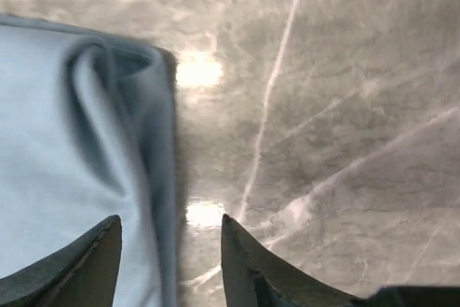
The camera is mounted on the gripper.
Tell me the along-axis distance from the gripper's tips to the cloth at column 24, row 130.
The cloth at column 24, row 130 lies ahead of the gripper tips, along the gripper axis, by 5.6 cm.

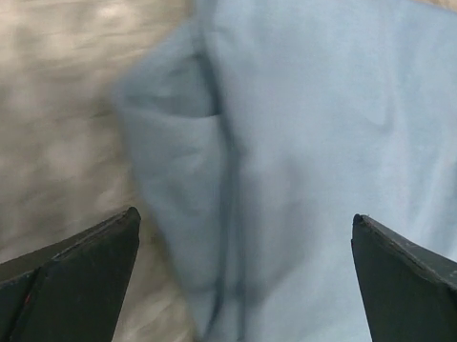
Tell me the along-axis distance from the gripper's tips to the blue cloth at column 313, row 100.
The blue cloth at column 313, row 100 lies ahead of the gripper tips, along the gripper axis, by 7.3 cm.

